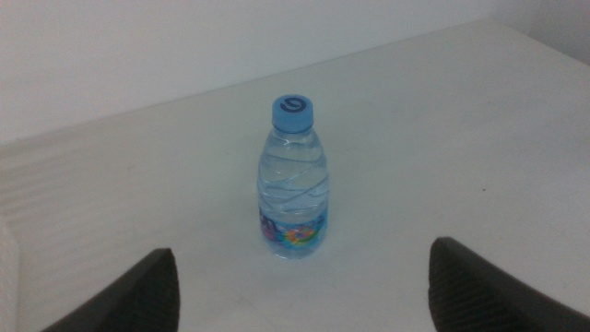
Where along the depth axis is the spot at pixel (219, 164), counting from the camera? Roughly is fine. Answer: 52 cm
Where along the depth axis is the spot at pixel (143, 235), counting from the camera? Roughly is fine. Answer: 44 cm
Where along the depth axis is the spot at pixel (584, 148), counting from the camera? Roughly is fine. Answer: 52 cm
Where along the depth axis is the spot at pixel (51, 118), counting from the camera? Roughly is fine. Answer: 57 cm
